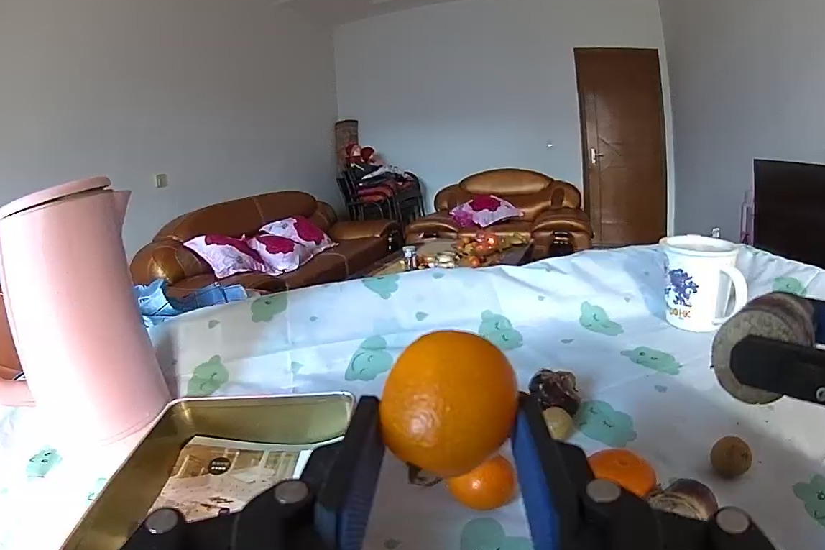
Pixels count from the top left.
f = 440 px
Prompt: What does the big orange seen at (x=450, y=390) measure across, in centimetres?
Response: about 3.3 cm

